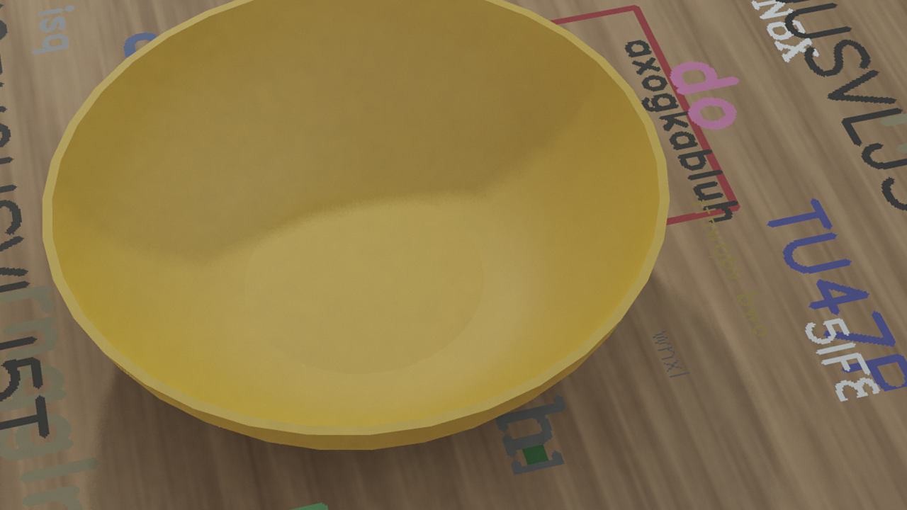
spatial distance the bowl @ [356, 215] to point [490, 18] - 3.2in
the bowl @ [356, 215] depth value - 23.3in
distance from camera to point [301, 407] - 21.0in
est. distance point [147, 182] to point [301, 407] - 4.0in
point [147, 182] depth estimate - 22.8in
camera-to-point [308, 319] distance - 22.2in
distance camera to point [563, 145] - 23.0in
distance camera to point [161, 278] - 22.2in
